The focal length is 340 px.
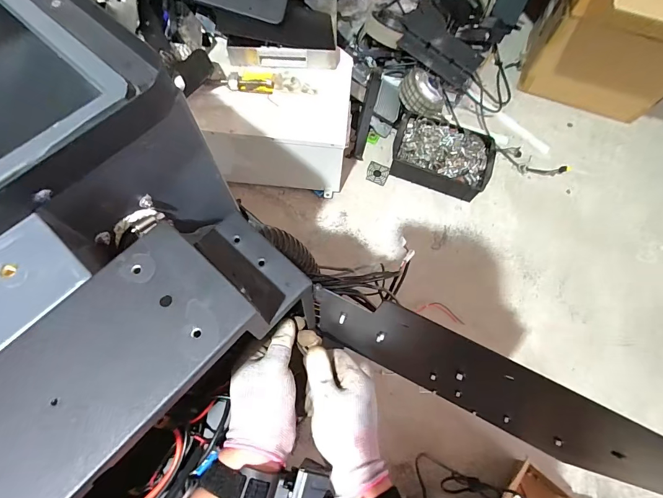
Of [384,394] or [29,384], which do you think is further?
[384,394]

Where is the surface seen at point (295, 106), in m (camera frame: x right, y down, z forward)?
(-0.077, -0.306, 0.740)

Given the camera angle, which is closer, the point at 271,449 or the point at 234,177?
the point at 271,449

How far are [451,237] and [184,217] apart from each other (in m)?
0.67

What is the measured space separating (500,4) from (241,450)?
122.6cm

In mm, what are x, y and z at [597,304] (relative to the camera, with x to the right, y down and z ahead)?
(591, 124, 759)

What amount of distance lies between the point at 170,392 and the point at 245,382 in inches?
7.07

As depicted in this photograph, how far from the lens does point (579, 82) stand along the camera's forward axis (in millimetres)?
914

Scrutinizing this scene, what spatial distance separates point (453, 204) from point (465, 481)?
59.4 centimetres

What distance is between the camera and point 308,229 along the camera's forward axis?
857 millimetres

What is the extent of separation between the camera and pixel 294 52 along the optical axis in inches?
29.58

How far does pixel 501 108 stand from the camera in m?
0.97

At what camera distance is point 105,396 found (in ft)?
0.55

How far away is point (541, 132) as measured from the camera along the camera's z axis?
0.96 meters

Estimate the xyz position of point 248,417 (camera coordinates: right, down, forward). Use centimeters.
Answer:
(-7.7, 15.6, 32.1)

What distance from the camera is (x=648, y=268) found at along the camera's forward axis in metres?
0.78

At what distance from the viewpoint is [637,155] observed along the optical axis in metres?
0.88

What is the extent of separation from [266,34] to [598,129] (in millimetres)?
916

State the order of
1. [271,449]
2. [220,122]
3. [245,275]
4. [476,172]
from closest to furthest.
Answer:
[245,275], [271,449], [220,122], [476,172]

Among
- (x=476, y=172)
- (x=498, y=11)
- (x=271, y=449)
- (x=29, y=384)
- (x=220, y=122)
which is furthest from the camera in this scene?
(x=498, y=11)

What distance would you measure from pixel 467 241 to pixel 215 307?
2.534 feet

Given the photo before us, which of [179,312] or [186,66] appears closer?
[179,312]

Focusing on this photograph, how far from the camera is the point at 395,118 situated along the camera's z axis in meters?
0.94
